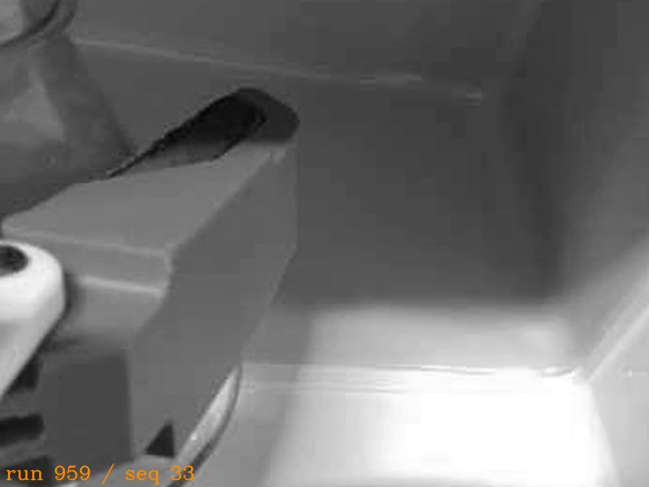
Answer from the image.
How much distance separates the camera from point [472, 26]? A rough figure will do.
0.30 m.

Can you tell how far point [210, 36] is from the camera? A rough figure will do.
0.30 m.

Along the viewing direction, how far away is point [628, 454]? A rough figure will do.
0.22 m.

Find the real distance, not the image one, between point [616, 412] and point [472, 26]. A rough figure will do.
0.15 m.

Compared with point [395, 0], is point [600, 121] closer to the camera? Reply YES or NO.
YES.

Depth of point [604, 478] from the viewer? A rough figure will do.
0.22 m.

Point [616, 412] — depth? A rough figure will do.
0.23 m.

